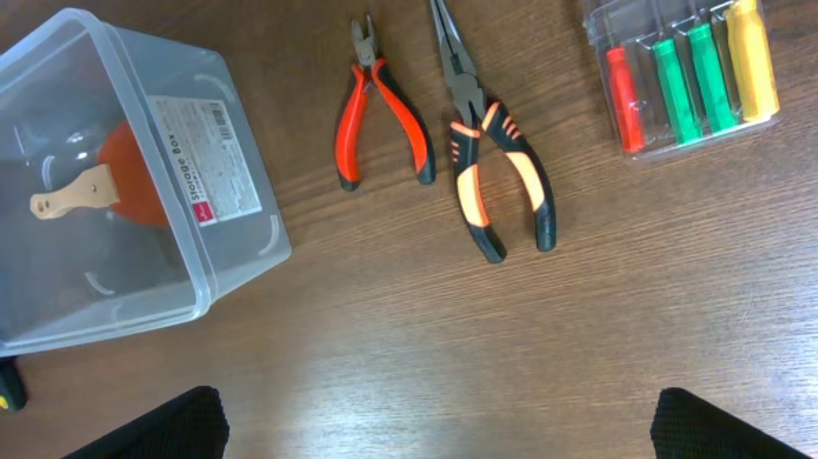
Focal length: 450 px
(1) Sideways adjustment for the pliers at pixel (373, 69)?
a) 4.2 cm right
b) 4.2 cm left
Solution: b
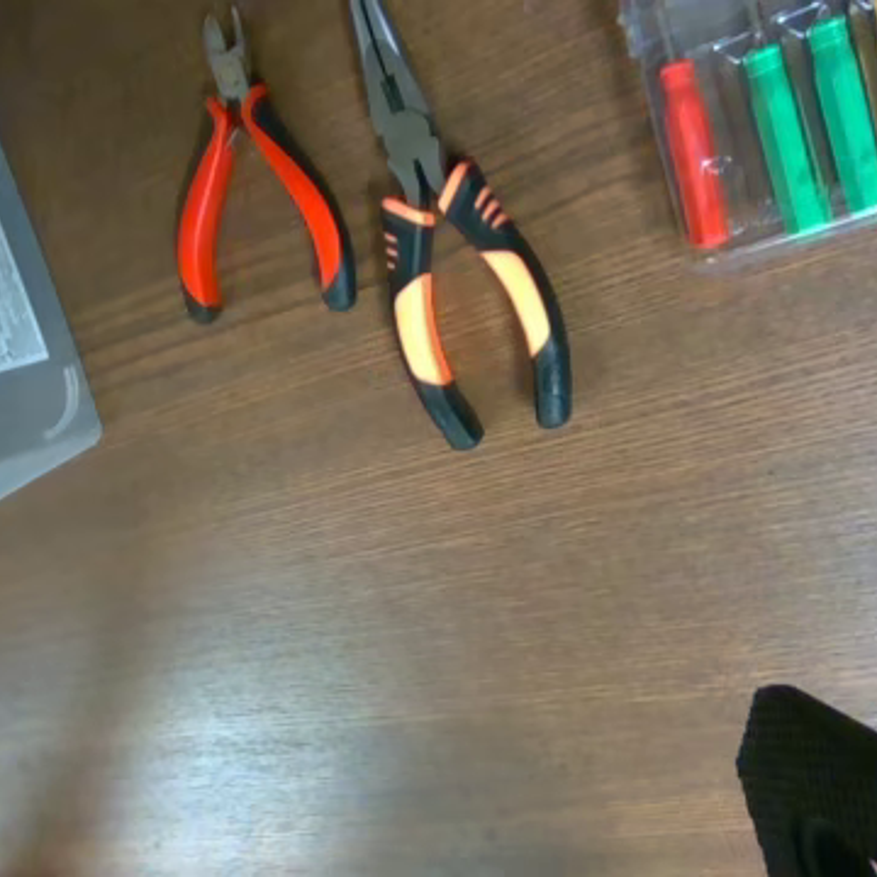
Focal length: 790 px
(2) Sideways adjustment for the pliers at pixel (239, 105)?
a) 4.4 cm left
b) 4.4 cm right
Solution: a
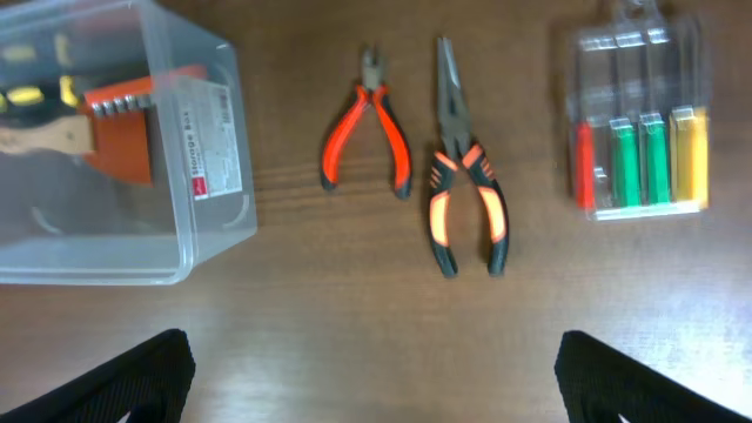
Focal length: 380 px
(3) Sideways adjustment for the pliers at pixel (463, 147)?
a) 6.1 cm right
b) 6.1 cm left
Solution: a
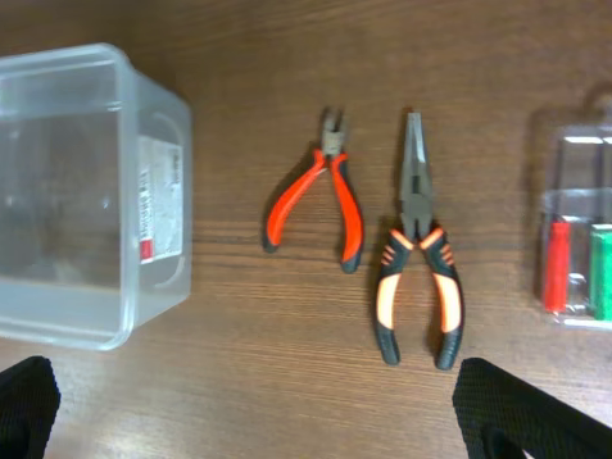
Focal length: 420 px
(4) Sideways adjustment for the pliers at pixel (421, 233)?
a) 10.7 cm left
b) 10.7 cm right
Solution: b
